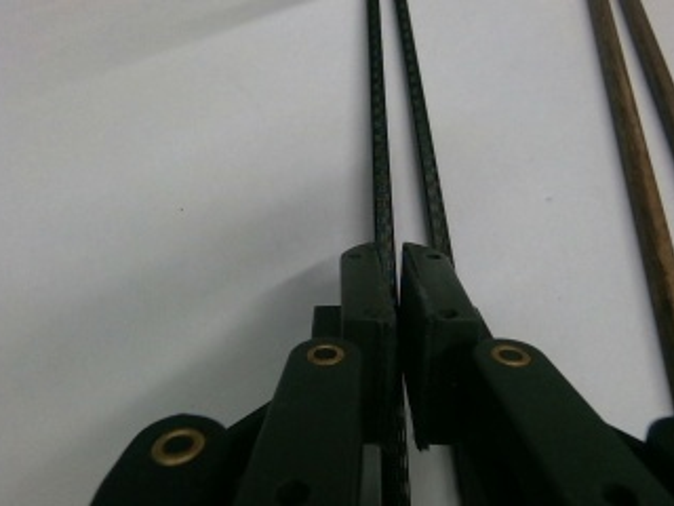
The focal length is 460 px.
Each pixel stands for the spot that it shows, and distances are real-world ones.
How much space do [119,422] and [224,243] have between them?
0.159ft

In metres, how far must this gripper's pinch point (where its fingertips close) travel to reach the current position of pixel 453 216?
0.032

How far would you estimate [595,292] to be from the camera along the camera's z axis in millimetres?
123

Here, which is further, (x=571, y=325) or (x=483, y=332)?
(x=571, y=325)

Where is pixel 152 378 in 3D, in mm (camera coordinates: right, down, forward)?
(-43, 29, 107)

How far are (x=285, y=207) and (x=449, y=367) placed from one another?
7.0 centimetres

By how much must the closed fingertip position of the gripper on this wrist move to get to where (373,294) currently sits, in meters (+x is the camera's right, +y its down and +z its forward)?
(-0.006, 0.000, -0.032)

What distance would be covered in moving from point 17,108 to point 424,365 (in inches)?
5.44

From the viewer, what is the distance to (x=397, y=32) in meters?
0.160

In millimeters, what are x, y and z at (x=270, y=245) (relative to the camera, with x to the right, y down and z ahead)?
(-18, -2, 123)

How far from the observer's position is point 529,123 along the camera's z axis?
14.7 cm

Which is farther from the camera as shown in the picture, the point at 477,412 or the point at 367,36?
the point at 367,36

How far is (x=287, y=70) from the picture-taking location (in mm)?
149

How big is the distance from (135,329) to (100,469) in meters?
0.031

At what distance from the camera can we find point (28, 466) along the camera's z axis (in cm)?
9.8

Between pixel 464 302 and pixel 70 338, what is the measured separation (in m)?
0.091

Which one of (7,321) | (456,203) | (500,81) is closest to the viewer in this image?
(7,321)

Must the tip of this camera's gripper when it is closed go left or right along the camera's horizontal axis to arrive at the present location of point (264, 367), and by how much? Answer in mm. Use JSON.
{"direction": "left", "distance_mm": 30}

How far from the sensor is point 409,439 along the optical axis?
3.47 inches

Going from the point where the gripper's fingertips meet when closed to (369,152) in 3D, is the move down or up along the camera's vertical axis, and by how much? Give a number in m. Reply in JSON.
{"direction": "up", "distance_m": 0.038}

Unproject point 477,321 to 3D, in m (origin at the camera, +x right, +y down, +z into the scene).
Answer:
(0.023, 0.011, 0.074)

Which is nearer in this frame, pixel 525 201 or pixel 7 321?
pixel 7 321

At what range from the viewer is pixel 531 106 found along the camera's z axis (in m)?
0.150

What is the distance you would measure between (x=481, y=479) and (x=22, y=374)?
0.331ft

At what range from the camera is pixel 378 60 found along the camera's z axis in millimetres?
151

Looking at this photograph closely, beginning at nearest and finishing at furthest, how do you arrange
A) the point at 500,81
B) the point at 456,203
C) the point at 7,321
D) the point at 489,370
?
the point at 489,370 < the point at 7,321 < the point at 456,203 < the point at 500,81

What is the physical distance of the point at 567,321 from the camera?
11.9 centimetres
